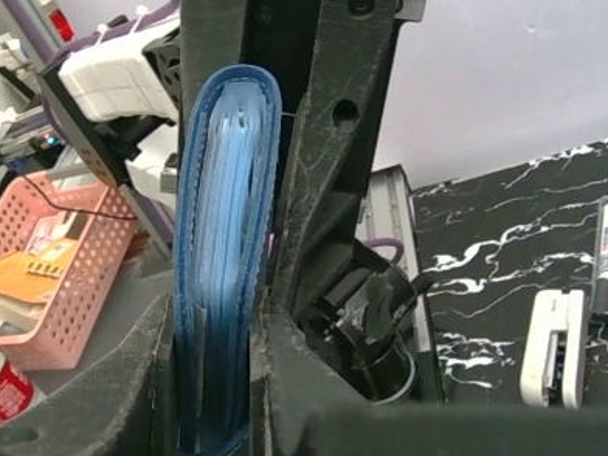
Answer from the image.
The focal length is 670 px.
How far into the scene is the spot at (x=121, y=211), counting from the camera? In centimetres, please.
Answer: Roughly 87 cm.
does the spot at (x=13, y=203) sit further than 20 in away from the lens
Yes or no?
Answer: Yes.
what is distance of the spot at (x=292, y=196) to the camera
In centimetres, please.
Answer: It's roughly 20 cm from the lens.
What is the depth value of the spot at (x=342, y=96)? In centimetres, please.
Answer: 21 cm or so.
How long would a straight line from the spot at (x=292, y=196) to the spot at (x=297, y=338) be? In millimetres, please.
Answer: Somewhere around 94 mm.
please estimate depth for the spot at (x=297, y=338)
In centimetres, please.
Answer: About 11 cm.
